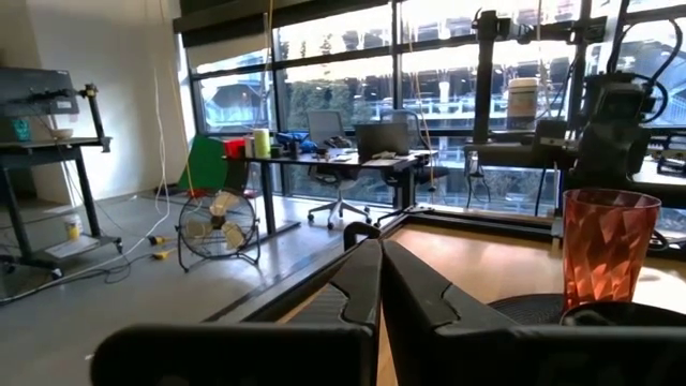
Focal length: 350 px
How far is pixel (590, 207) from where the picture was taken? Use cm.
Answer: 38 centimetres
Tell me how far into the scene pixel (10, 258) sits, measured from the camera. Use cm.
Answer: 269 centimetres
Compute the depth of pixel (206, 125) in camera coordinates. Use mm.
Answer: 5240 millimetres
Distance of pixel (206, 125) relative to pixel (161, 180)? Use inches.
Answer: 41 inches
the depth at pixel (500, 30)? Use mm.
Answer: 1082 millimetres
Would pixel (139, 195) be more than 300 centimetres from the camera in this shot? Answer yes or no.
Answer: yes
